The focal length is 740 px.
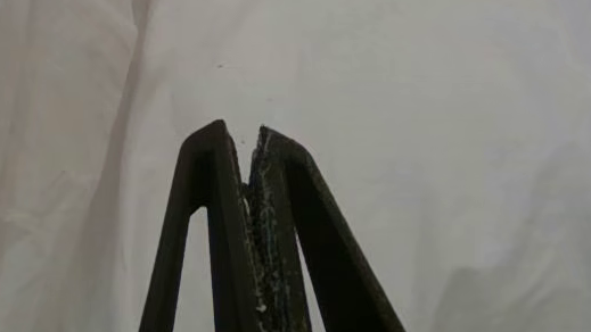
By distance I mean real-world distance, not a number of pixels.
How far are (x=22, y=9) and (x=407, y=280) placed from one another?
0.197m

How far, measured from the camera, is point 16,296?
27.5 cm

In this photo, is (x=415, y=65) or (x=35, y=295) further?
(x=415, y=65)

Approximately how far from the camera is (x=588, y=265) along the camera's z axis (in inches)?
13.81

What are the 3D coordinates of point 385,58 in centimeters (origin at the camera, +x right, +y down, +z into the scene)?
(4.3, -5.3, 37.5)

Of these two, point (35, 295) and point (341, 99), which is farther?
point (341, 99)

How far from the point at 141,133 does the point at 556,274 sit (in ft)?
0.671

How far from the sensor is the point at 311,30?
38.7 cm

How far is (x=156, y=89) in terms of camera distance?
376 millimetres

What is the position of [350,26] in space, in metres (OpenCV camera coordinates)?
(0.027, -0.072, 0.389)

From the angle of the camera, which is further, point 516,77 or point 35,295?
point 516,77

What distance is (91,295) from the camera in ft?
1.093

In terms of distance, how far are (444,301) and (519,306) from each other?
1.40 inches

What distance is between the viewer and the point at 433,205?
0.340 meters

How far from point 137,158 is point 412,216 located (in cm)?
13.3

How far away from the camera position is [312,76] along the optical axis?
367 mm

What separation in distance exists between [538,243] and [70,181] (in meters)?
0.212

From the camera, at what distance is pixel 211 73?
0.375 meters

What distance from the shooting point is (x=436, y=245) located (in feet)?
1.101

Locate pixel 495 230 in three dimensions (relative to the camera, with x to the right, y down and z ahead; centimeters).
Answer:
(8.8, 2.9, 34.2)

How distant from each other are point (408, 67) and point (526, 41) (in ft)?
0.207
